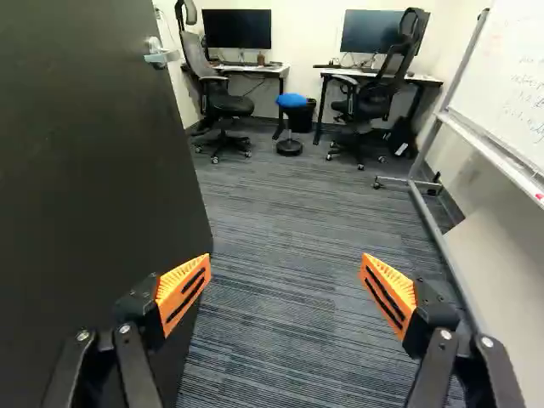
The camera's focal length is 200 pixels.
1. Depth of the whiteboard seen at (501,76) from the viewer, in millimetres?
~950 millimetres
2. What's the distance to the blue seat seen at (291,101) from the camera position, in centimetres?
~199.9 centimetres
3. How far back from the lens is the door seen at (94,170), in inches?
~15.4 inches
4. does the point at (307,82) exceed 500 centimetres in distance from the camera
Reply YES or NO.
NO
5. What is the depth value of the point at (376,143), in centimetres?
~271.2 centimetres
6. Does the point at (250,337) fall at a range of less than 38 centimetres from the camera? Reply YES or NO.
NO
